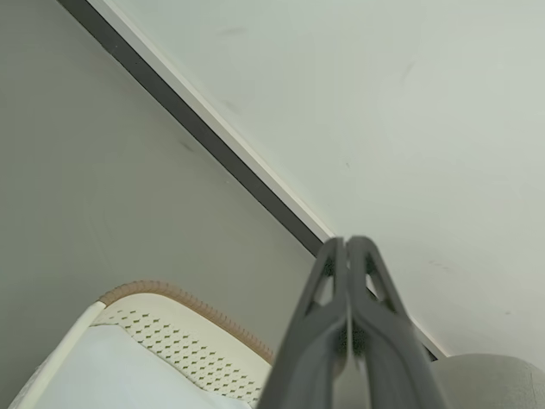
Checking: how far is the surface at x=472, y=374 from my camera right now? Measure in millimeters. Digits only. 614
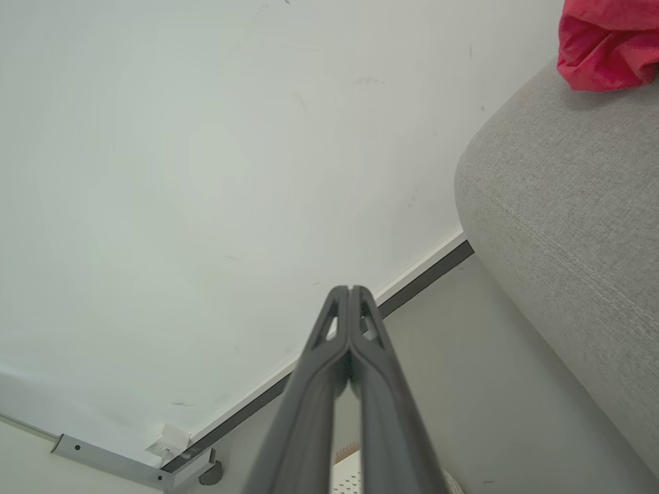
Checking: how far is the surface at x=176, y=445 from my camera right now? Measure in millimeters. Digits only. 956
